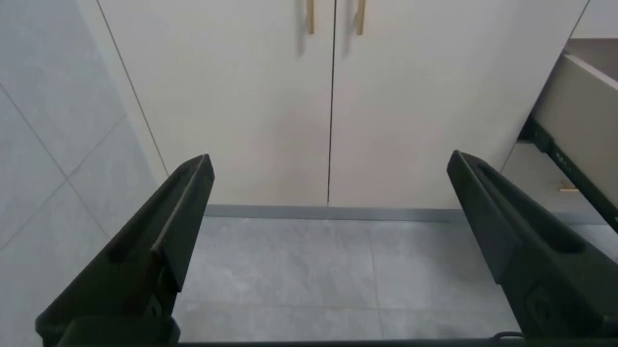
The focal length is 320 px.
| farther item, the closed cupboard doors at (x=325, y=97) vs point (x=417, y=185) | Point (x=417, y=185) |
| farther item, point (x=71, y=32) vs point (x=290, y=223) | Point (x=290, y=223) |
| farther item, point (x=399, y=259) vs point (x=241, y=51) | Point (x=399, y=259) |
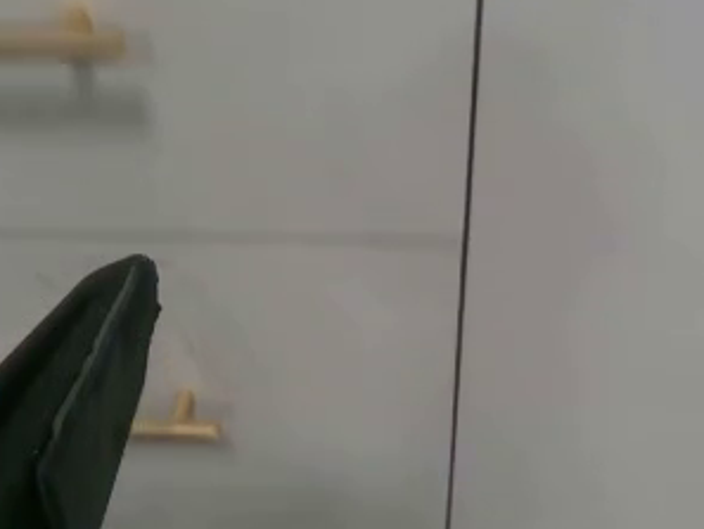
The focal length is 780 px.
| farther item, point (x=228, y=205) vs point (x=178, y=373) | Point (x=178, y=373) |
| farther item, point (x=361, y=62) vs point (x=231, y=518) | Point (x=231, y=518) |
